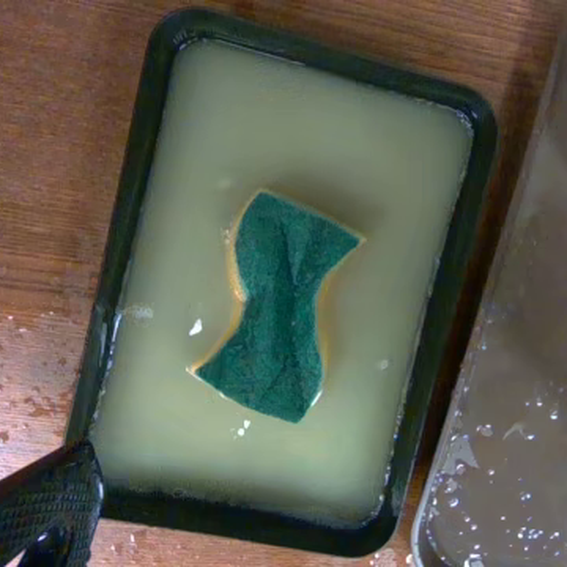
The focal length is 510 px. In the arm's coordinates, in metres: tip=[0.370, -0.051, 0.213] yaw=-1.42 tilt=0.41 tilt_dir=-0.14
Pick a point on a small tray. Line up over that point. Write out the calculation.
Small tray: at (189, 25)
Spot straight below the gripper: (314, 322)
Offset right in the image ≈ -0.068 m
Offset up in the image ≈ 0.160 m
Image right, in the arm's axes = (cos(yaw), sin(yaw)) = (cos(-1.42), sin(-1.42)) = (0.150, -0.989)
Image up, in the arm's axes = (-sin(yaw), cos(yaw)) = (0.989, 0.150)
Move = offset right * image right + offset up * image up = -0.068 * (0.150, -0.989) + 0.160 * (0.989, 0.150) = (0.148, 0.091) m
Goal = tip + move = (0.370, -0.051) + (0.148, 0.091) = (0.518, 0.040) m
Distance to move = sqrt(0.148^2 + 0.091^2) = 0.174 m
Lined up to begin with (within 0.02 m)? 0.174 >= 0.02, so no
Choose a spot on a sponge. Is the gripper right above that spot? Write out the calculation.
Sponge: at (290, 244)
Spot straight below the gripper: (314, 322)
Offset right in the image ≈ -0.014 m
Offset up in the image ≈ 0.044 m
Image right, in the arm's axes = (cos(yaw), sin(yaw)) = (cos(-1.42), sin(-1.42)) = (0.150, -0.989)
Image up, in the arm's axes = (-sin(yaw), cos(yaw)) = (0.989, 0.150)
Move = offset right * image right + offset up * image up = -0.014 * (0.150, -0.989) + 0.044 * (0.989, 0.150) = (0.041, 0.020) m
Goal = tip + move = (0.370, -0.051) + (0.041, 0.020) = (0.411, -0.031) m
Distance to move = sqrt(0.041^2 + 0.020^2) = 0.046 m
Lined up (within 0.02 m)? 0.046 >= 0.02, so no
